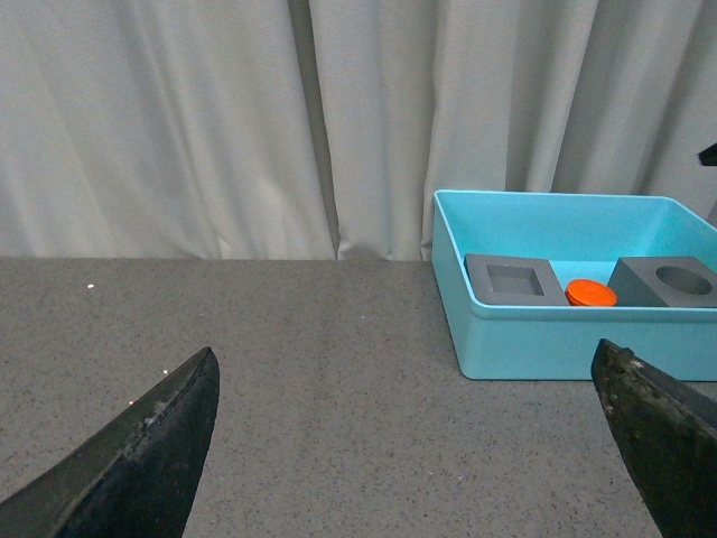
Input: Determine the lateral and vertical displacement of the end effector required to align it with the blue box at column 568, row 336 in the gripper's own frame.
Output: right 7.1 inches, down 7.2 inches
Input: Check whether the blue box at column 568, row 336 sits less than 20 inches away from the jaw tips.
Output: yes
